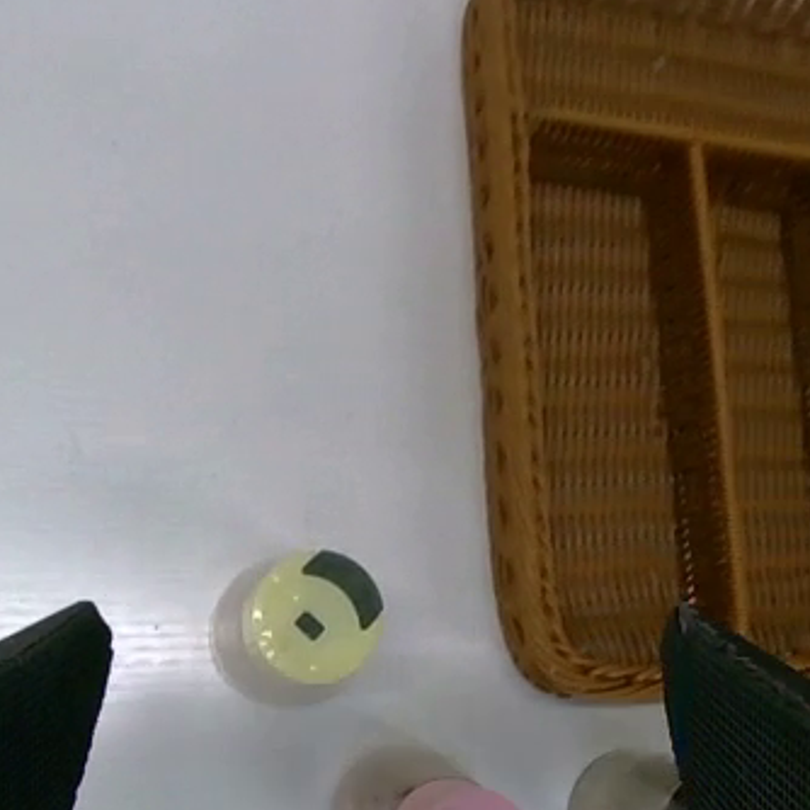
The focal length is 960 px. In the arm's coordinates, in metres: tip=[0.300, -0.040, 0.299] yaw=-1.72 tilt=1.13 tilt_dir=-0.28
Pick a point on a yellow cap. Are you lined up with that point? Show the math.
Yellow cap: at (301, 622)
Going straight down, the gripper lands at: (228, 690)
Offset right in the image ≈ 0.015 m
Offset up in the image ≈ 0.018 m
Image right, in the arm's axes = (cos(yaw), sin(yaw)) = (cos(-1.72), sin(-1.72)) = (-0.149, -0.989)
Image up, in the arm's axes = (-sin(yaw), cos(yaw)) = (0.989, -0.149)
Move = offset right × image right + offset up × image up = 0.015 × (-0.149, -0.989) + 0.018 × (0.989, -0.149) = (0.016, -0.018) m
Goal = tip + move = (0.300, -0.040) + (0.016, -0.018) = (0.316, -0.058) m
Length of the move = √(0.016² + (-0.018)²) = 0.024 m
Lined up (within 0.02 m)? 0.024 ≥ 0.02, so no
